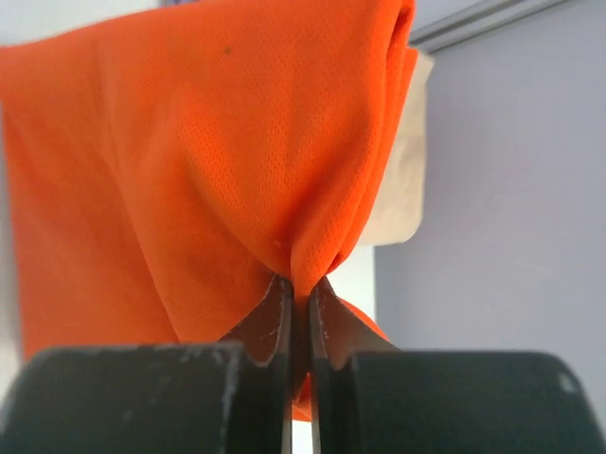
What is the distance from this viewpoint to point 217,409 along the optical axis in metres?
0.03

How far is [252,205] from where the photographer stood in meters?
0.12

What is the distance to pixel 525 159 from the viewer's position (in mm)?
421

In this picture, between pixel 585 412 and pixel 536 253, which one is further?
pixel 536 253

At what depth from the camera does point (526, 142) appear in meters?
0.42

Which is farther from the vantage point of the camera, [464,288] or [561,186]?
[464,288]

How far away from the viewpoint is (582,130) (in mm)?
383

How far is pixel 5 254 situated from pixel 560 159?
501 millimetres

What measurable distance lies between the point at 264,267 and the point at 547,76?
1.416 ft

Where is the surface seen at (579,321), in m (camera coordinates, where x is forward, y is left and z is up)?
(0.390, -0.293, -0.097)

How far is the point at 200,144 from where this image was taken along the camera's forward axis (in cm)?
12.2

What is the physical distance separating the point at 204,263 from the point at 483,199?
40.9cm

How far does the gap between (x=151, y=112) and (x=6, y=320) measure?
0.599 ft

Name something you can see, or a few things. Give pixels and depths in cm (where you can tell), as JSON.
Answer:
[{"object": "tan shirt", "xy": [402, 181], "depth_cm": 38.5}, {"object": "orange-red cloth", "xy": [190, 170]}]

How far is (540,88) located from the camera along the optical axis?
16.07 inches

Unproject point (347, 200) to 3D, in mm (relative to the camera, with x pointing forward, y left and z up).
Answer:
(108, -12, 9)

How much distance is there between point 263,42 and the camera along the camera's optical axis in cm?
11.4

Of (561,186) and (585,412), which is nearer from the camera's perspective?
(585,412)
